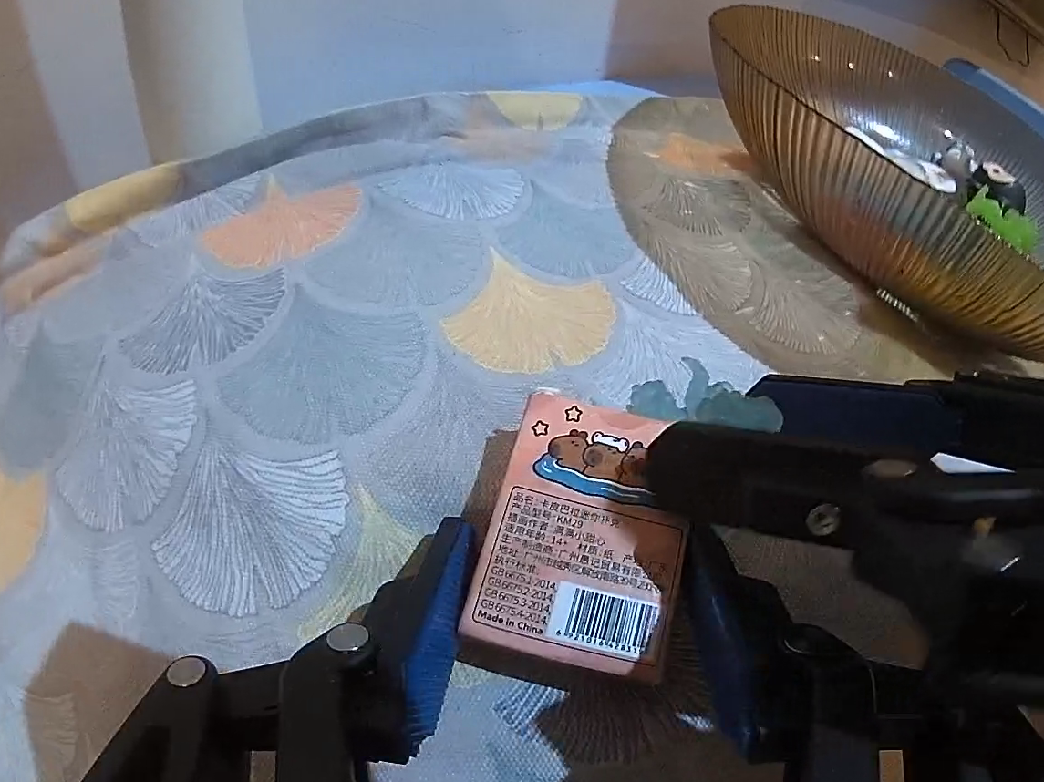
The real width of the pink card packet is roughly 38 mm.
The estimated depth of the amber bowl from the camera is 251 mm.
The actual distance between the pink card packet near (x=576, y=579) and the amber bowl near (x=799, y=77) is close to 280 mm.
